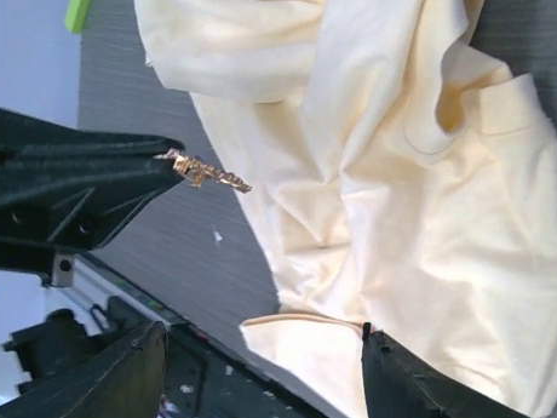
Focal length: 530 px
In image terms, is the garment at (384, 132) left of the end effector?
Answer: No
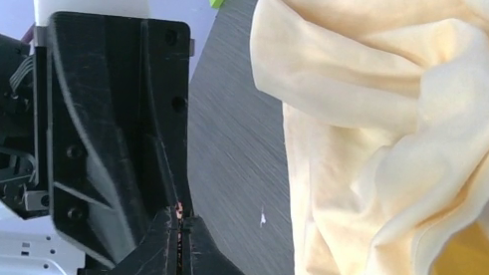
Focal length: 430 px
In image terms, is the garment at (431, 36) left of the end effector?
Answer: No
